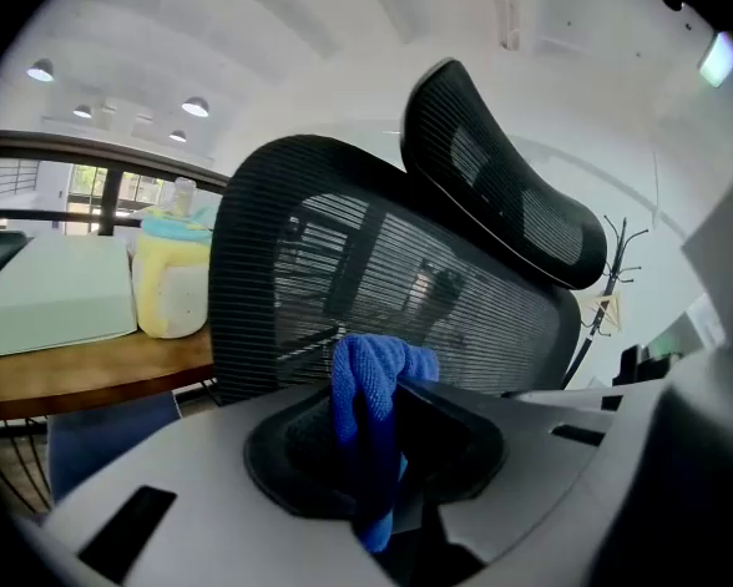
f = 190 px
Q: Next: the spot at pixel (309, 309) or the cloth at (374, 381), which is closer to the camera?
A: the cloth at (374, 381)
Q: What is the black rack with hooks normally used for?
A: Hanging coats
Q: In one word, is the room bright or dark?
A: Bright
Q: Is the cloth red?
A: No, it's blue.
